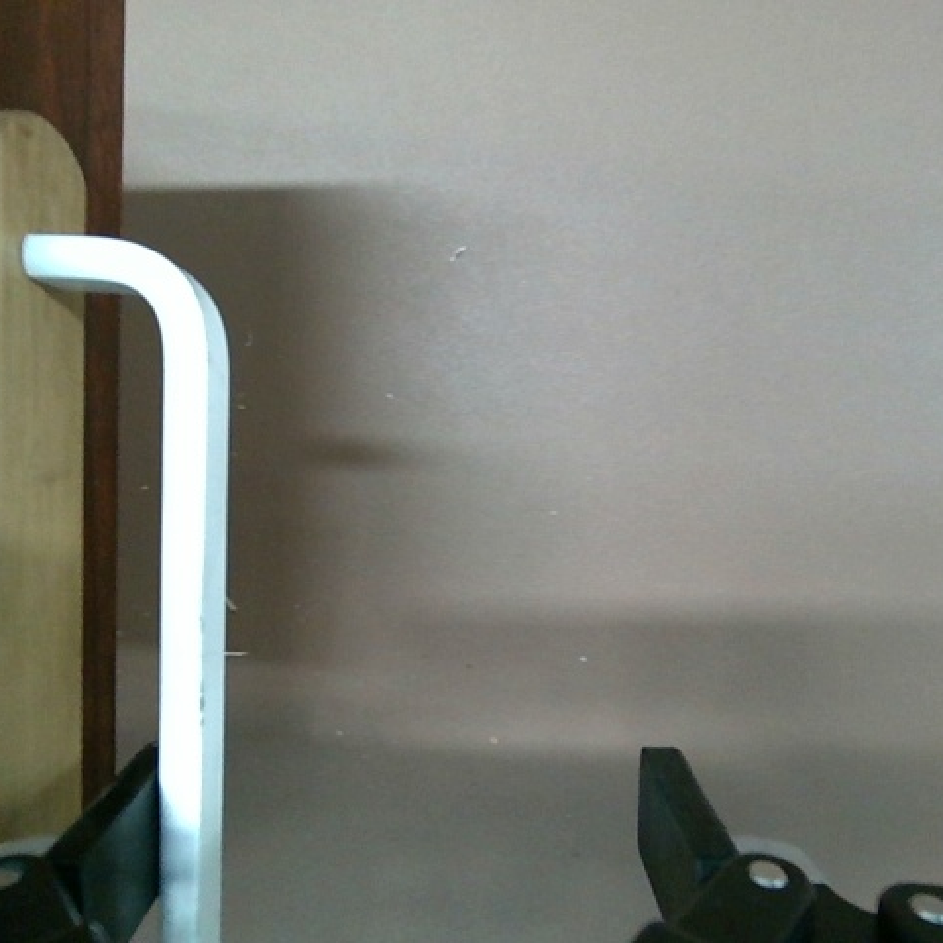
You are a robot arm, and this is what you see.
In the gripper's camera frame, the direction toward the handle at (193, 590) is up.
To grasp the handle at (193, 590), the jaws have to slide left.
The distance between the camera and the handle at (193, 590) comes out to 12 centimeters.
